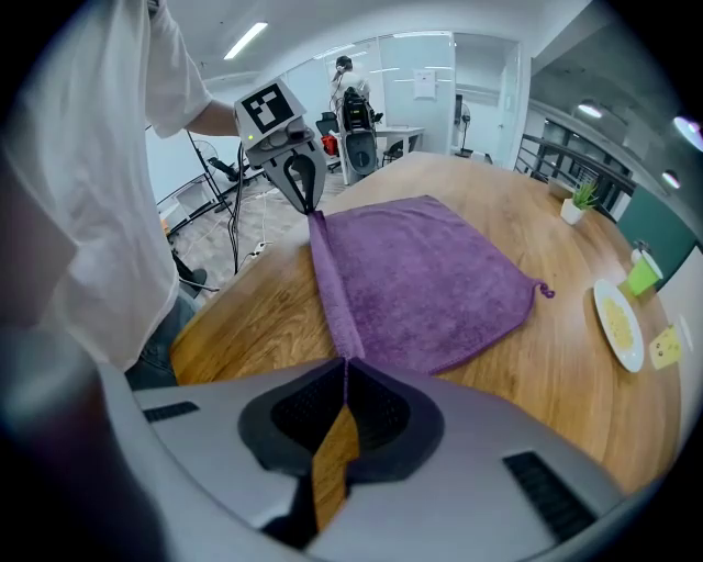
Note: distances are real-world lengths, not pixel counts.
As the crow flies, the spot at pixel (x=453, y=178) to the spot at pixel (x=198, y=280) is 2.17 meters.
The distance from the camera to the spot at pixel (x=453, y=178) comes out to 0.36 meters.
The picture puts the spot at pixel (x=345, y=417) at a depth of 0.10 meters.
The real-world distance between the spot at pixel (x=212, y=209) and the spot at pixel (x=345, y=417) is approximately 4.42 meters.
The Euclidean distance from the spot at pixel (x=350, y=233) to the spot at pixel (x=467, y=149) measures 5.15 meters.
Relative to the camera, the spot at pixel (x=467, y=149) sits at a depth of 3.02 meters.
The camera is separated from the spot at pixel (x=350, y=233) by 0.25 meters.
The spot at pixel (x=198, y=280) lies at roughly 1.39 meters from the camera.
